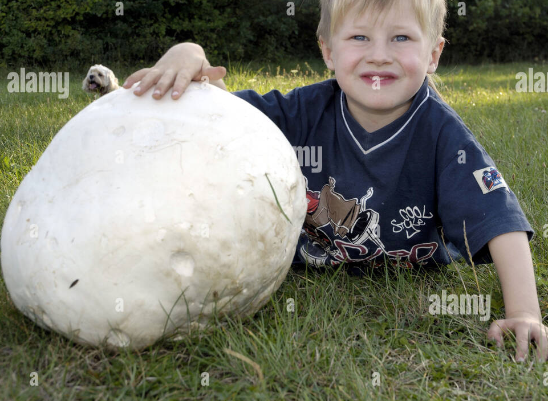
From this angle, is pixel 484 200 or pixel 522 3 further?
pixel 522 3

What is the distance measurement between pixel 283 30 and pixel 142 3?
14.5 ft

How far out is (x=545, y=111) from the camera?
5.86 metres

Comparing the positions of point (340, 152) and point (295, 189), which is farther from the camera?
point (340, 152)

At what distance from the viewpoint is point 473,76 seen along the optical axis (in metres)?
11.8

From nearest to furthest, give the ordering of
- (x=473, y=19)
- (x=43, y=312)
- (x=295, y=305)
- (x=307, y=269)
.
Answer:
1. (x=43, y=312)
2. (x=295, y=305)
3. (x=307, y=269)
4. (x=473, y=19)

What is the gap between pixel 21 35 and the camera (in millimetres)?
11187

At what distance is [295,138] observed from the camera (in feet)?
8.57

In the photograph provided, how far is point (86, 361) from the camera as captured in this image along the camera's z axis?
170cm

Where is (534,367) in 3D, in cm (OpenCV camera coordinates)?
(76, 49, 174)

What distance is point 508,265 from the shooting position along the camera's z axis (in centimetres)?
202

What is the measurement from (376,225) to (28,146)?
218cm

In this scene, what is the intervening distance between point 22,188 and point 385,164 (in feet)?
4.41

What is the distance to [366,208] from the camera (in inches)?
96.2

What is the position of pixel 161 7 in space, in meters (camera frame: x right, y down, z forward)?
(-2.31, -3.97, 12.21)

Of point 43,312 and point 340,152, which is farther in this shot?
point 340,152

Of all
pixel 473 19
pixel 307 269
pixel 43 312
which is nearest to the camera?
pixel 43 312

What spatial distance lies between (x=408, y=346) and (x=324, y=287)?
46 cm

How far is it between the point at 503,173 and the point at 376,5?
170 cm

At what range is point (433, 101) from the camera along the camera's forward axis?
2432mm

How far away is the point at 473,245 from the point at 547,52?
66.7ft

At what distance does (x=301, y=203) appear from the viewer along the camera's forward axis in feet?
6.57

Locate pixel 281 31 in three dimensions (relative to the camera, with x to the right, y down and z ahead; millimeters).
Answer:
(210, -4428, 15479)
